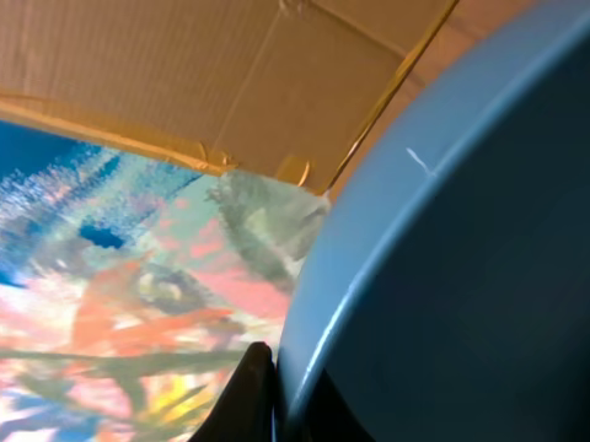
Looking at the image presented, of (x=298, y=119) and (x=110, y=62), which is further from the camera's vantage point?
(x=298, y=119)

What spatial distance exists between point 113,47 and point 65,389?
0.67 meters

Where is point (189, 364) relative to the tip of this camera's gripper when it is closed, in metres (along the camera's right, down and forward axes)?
(-0.215, 0.265, 0.728)

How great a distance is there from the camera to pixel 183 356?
798 millimetres

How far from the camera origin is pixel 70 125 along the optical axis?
41.8 cm

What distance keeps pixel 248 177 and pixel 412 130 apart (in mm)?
490

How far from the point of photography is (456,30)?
0.45 meters

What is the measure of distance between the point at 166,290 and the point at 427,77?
49.8 centimetres

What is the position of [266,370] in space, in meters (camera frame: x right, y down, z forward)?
(-0.006, 0.029, 0.077)

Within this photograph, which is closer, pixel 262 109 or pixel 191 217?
pixel 262 109

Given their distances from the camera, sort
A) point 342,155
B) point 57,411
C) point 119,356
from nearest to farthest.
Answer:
point 342,155 < point 119,356 < point 57,411

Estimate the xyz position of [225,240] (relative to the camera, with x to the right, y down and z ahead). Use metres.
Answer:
(-0.109, 0.030, 0.622)

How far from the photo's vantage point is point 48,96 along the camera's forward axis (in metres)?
0.39

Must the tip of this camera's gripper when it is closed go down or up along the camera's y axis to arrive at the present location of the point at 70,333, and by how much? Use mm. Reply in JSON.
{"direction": "down", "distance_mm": 154}

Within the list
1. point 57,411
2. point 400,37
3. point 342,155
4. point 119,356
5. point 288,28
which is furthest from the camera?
point 57,411

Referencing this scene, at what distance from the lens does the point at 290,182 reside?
56.9 centimetres

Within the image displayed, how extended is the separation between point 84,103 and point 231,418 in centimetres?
43.8

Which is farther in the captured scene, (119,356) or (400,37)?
(119,356)

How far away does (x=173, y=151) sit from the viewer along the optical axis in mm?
481

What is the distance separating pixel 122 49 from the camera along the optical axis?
0.39m

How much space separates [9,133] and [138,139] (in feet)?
0.43

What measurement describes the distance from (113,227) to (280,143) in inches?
10.07

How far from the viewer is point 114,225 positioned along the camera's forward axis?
1.755 feet

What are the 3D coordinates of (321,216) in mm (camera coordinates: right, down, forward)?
(42, -7, 649)

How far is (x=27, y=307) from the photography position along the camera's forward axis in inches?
22.94

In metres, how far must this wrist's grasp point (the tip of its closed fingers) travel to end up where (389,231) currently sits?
0.05

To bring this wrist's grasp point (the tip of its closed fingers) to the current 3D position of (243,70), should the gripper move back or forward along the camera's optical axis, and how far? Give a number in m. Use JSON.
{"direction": "forward", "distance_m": 0.346}
